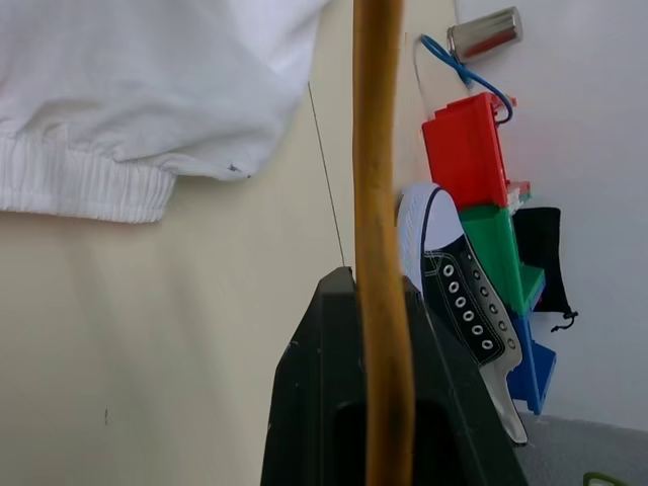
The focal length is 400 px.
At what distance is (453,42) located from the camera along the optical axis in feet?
1.824

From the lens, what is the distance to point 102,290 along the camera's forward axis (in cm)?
16.4

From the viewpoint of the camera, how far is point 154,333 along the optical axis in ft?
0.594

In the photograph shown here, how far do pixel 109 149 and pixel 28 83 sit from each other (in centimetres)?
3.2

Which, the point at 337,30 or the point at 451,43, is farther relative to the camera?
the point at 451,43

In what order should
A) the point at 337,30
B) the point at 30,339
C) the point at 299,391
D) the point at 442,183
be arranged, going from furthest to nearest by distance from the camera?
1. the point at 442,183
2. the point at 337,30
3. the point at 30,339
4. the point at 299,391

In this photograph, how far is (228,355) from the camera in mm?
214

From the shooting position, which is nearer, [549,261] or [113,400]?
[113,400]

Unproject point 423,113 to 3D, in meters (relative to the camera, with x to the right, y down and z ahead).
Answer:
(0.119, -0.149, 0.463)

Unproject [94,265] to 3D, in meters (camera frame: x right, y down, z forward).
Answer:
(-0.093, 0.010, 0.162)

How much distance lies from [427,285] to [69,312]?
27.8 centimetres

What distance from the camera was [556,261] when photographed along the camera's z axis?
57.8 centimetres

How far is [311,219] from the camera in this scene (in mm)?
282

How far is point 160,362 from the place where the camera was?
18.3 cm

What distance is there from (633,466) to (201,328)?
24.93 inches

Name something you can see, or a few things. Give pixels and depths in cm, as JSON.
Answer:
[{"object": "gathered elastic waistband", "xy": [86, 193], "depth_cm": 15.0}]

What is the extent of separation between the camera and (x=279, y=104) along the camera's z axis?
22.9cm

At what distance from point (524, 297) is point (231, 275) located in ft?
1.266
